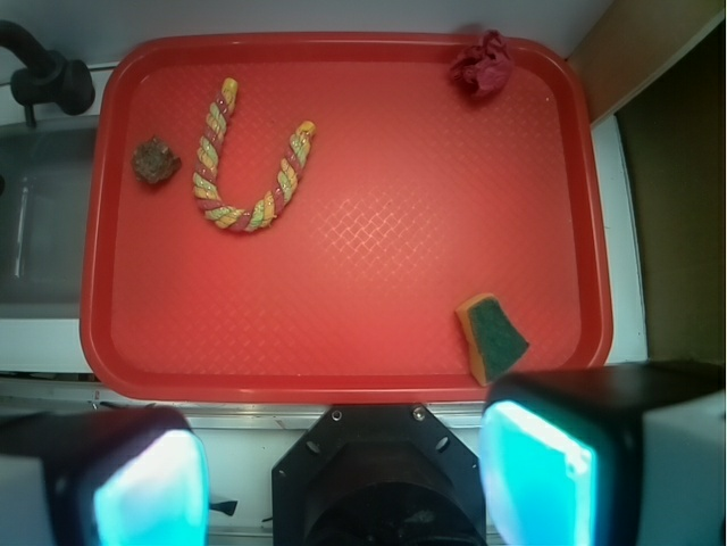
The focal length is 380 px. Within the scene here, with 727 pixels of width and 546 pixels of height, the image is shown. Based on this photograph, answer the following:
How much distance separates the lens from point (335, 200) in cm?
29.7

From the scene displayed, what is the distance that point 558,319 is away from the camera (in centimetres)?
29.0

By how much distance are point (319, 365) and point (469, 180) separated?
19.0 cm

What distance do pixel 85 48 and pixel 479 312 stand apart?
0.400 meters

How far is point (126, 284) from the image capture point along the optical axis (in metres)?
0.289

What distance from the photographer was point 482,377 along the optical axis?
10.76 inches

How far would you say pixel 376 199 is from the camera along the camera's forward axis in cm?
29.8

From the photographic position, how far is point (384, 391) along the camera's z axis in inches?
10.62

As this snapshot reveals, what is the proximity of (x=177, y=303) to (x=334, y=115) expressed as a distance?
7.69 inches

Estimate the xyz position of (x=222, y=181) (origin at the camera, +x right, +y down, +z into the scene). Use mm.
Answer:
(-98, -78, 297)

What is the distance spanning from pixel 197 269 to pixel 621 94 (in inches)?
14.12

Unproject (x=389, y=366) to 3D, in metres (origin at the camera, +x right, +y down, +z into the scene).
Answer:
(0.033, 0.067, 0.285)

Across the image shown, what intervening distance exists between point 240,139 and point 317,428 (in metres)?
0.232

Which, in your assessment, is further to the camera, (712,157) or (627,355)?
(627,355)

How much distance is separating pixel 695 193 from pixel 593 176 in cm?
7.3

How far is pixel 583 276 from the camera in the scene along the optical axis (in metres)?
0.293

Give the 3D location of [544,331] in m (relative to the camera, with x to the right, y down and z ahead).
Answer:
(0.157, 0.041, 0.289)

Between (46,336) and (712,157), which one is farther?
(46,336)

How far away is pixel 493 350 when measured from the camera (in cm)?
27.2

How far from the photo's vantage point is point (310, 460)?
0.847ft
